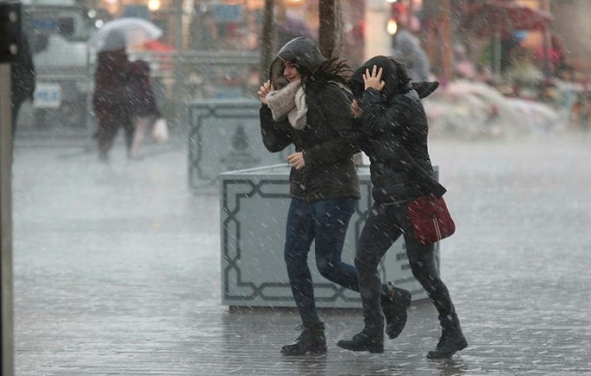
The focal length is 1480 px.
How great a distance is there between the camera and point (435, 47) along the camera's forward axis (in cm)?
3577

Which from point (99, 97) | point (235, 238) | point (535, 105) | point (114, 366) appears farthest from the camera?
point (535, 105)

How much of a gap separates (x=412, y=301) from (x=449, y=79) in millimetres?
23774

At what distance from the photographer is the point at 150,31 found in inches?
910

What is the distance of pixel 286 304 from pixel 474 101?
71.2ft

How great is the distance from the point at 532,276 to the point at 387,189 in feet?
11.3

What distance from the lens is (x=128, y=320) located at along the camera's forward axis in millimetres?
8855

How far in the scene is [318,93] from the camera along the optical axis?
7743 mm

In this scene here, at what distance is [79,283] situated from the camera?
34.2 feet

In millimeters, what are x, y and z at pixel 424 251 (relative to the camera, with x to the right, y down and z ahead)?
(650, 323, 7494)

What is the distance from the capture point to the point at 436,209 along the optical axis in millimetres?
7420

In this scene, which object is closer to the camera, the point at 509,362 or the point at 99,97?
the point at 509,362

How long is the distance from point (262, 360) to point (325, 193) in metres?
0.92

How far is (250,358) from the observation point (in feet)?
25.2

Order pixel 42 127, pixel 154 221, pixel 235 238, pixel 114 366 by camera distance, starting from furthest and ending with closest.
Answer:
1. pixel 42 127
2. pixel 154 221
3. pixel 235 238
4. pixel 114 366

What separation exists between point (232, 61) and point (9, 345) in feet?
64.1

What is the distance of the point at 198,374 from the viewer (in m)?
7.24

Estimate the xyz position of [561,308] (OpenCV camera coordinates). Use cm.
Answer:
(165, 74, 918)

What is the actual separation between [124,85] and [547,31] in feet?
62.3

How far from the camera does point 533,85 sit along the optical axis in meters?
34.3

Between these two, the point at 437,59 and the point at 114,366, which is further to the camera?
the point at 437,59

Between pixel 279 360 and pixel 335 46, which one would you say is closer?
pixel 279 360

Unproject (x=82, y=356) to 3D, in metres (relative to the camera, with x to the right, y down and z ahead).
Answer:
(-1.11, 0.88, 7.71)
